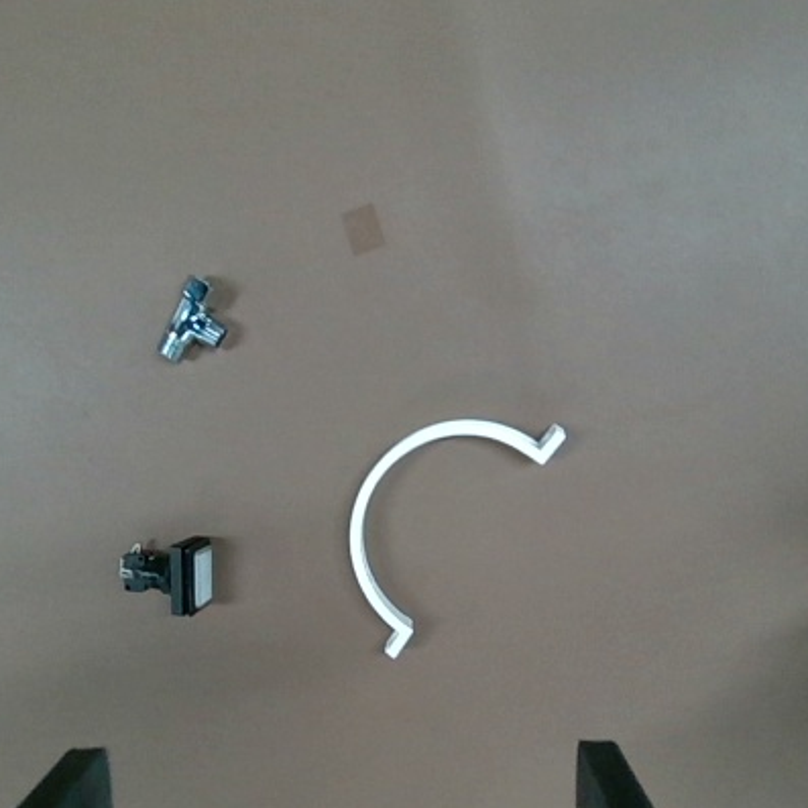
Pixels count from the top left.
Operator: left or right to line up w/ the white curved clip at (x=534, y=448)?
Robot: right
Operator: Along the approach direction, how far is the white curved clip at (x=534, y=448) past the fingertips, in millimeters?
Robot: 370 mm
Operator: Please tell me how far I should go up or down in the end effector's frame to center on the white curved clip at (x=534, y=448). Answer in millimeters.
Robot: up: 39 mm
